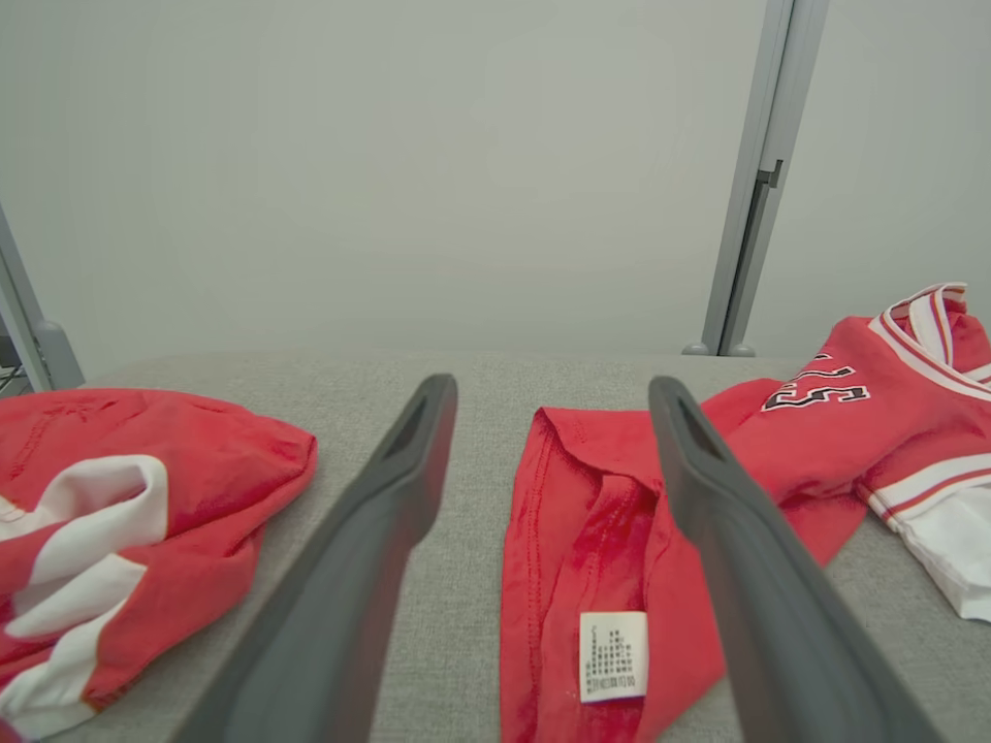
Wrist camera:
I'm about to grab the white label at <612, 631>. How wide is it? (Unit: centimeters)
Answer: 2.4 centimeters
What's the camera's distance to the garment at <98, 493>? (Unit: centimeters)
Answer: 18.3 centimeters
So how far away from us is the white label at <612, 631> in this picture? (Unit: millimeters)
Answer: 183 millimeters
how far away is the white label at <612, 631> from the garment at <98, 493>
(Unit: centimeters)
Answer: 19.9 centimeters
